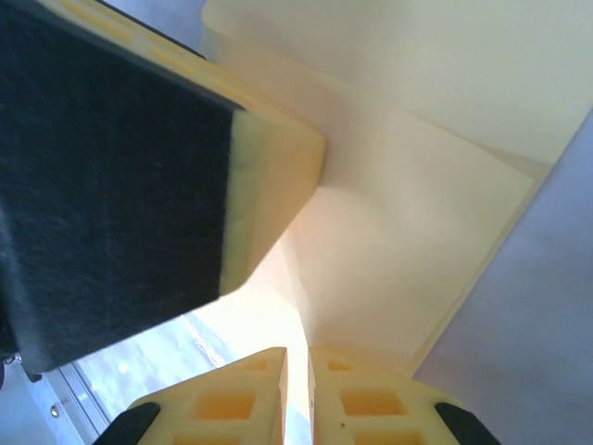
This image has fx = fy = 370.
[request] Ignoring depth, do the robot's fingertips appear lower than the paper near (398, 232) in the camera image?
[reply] Yes.
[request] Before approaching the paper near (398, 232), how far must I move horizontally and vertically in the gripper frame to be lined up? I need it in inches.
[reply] Move 0.9 inches to the right and 1.4 inches up.
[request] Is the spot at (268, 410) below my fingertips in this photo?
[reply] Yes.
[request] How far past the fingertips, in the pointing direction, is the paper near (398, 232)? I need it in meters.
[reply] I'd say 0.006 meters.
